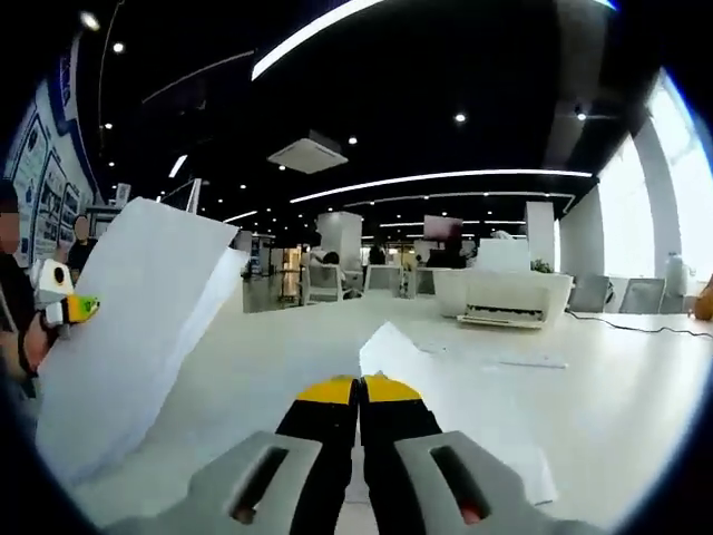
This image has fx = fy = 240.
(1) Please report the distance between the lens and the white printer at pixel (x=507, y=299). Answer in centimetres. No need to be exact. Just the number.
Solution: 57
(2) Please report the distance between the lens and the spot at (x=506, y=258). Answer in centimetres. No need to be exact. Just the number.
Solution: 78
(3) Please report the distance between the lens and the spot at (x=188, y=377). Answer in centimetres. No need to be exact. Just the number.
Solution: 22
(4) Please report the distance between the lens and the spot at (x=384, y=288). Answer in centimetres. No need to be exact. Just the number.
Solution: 277
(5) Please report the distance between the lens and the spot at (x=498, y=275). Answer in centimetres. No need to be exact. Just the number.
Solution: 56
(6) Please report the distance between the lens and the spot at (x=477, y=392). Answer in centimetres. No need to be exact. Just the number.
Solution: 23
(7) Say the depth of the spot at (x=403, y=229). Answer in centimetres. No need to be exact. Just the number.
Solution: 576
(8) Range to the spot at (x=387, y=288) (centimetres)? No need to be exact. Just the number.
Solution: 278
